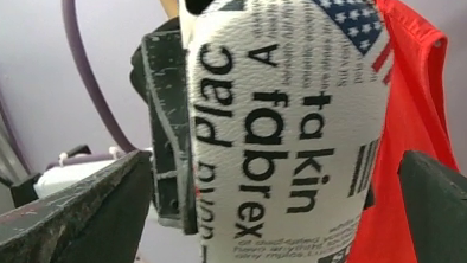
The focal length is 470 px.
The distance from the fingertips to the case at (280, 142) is 17 mm.
